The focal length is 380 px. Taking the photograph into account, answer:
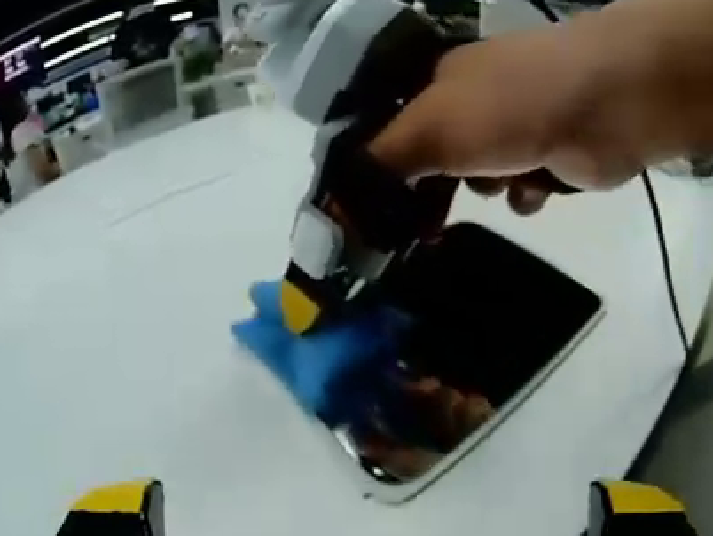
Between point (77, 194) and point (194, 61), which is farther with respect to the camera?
point (194, 61)

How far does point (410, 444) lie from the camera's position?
17.9 cm

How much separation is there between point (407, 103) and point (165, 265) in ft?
1.00

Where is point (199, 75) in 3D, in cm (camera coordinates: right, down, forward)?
(-146.0, -186.0, 301.0)

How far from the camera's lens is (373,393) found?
0.21 m

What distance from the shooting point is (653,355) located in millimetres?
215

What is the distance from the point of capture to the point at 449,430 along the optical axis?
7.24 inches

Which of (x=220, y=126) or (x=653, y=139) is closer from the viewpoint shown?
(x=653, y=139)

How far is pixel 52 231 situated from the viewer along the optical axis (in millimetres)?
498

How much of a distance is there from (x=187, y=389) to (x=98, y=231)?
14.66 inches

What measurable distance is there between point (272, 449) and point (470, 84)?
19.4 cm

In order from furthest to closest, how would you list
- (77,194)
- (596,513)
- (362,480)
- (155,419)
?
(77,194) → (155,419) → (362,480) → (596,513)

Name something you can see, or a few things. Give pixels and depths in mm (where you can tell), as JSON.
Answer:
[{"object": "cable", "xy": [667, 268]}, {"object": "dark rectangular mirror", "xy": [479, 338]}, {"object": "cloth", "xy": [320, 355], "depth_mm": 207}, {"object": "white round table", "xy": [98, 327], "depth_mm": 280}]

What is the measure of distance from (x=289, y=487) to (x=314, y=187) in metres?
0.14

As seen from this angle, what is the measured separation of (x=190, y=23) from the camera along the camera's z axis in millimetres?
3536

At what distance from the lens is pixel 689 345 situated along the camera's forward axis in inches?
8.55

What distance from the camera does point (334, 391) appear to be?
20.2 cm

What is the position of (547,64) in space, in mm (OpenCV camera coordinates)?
(53, -60, 86)
